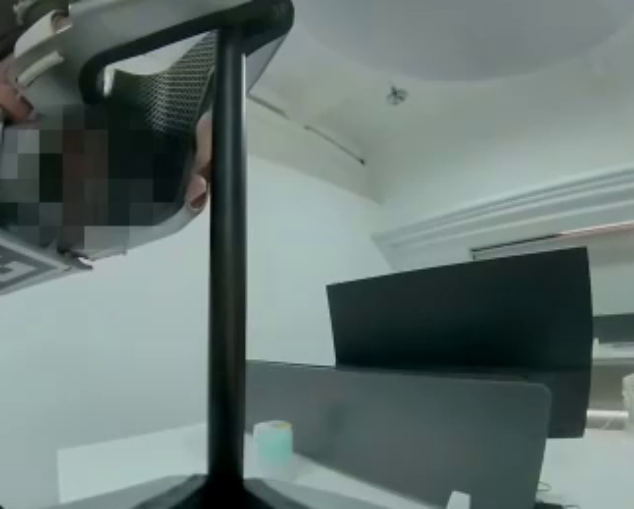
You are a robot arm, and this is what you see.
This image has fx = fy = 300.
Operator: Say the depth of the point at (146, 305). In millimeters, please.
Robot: I'd estimate 1440 millimeters.
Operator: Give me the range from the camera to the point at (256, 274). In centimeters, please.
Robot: Estimated at 211.8 centimeters.
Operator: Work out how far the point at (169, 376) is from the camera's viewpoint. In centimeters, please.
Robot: About 142.1 centimeters.
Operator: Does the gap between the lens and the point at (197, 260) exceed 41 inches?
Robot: yes
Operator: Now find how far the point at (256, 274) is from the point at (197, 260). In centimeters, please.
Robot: Around 47.7 centimeters, point to point.
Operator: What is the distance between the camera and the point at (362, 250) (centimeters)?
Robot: Close to 331.8 centimeters.
